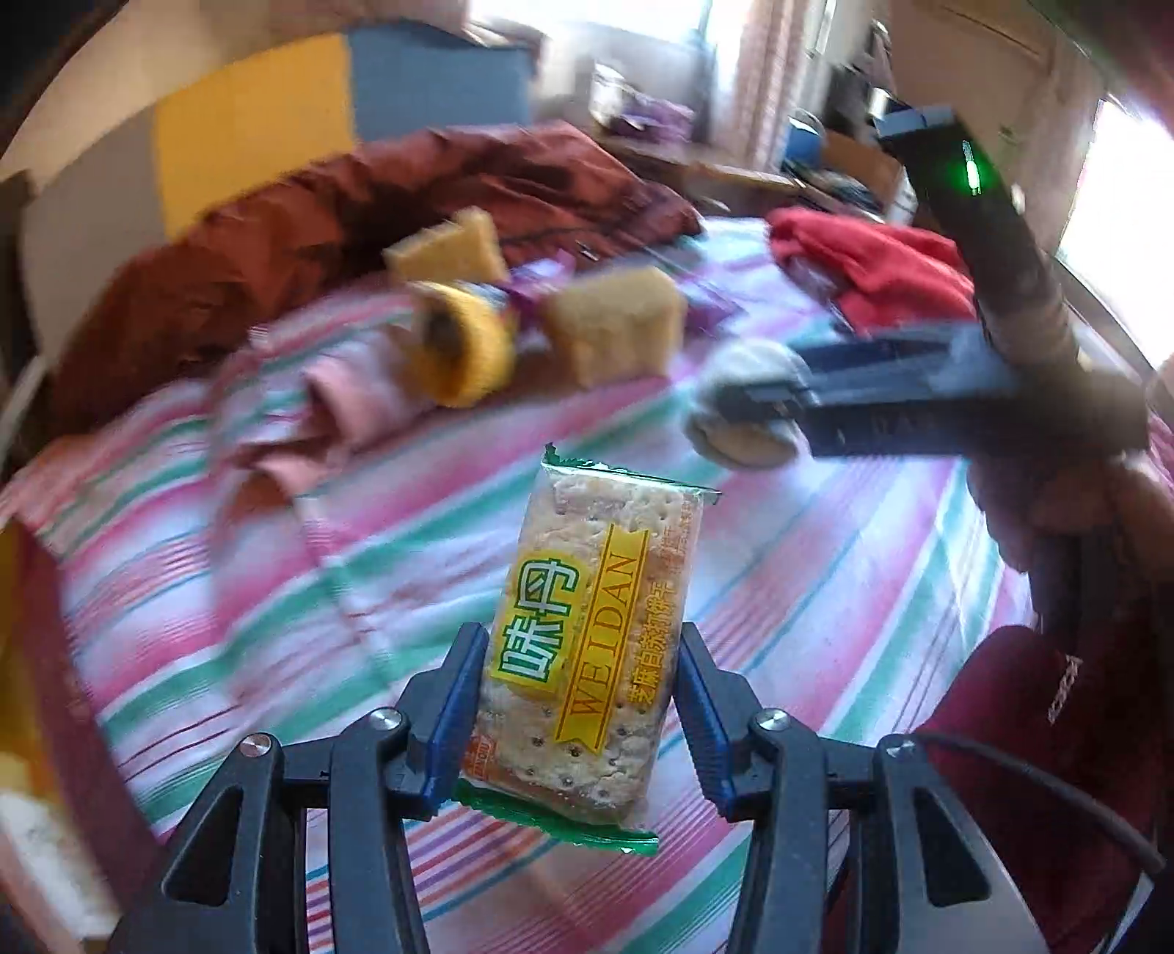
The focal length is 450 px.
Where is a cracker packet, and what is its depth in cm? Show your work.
Position in the image: (580, 660)
Endpoints: (492, 629), (675, 667)
Size in pixels = sqrt((675 - 492)**2 + (667 - 629)**2) = 187 px
Physical size ~ 4.6 cm
Depth = focal length * physical size / size in pixels = 450 * 4.6 / 187 = 11.1 cm
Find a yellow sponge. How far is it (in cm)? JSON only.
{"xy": [462, 249], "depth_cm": 27.7}
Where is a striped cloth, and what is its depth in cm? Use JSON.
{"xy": [226, 610], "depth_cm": 17.3}
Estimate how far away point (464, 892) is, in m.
0.123
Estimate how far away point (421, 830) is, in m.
0.136
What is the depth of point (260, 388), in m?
0.271
